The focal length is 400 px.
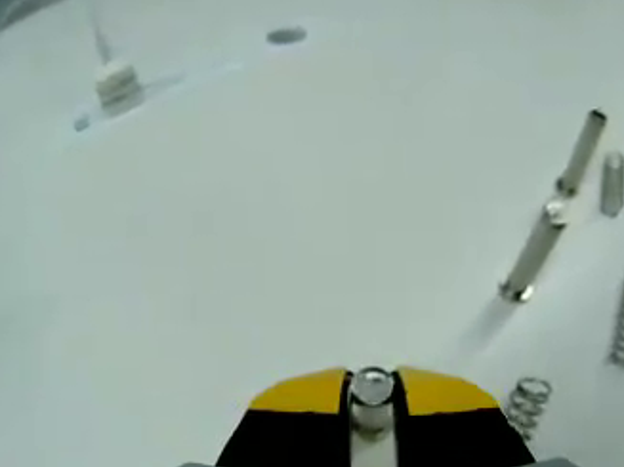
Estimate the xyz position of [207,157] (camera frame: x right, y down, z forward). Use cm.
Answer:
(-7.0, -4.8, 25.7)

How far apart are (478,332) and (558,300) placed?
47mm

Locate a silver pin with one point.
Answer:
[369, 403]

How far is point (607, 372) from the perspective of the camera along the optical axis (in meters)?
0.144

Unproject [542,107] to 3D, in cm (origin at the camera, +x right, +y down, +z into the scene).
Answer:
(18.0, -9.6, 27.0)

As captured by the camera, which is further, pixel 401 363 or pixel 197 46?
pixel 197 46

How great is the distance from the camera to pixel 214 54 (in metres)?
0.352

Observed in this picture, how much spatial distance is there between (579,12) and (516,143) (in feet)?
1.234

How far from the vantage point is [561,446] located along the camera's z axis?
0.129 meters

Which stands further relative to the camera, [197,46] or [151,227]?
[197,46]

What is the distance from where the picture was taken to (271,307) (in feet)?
0.615

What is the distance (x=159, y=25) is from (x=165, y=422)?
439mm

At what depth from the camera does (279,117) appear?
0.913 ft

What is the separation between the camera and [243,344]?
0.177 metres

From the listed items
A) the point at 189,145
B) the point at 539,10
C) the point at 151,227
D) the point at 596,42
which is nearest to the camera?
the point at 151,227

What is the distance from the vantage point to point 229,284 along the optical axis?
7.76 inches

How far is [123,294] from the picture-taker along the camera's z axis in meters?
0.196

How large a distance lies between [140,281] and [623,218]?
0.282 m
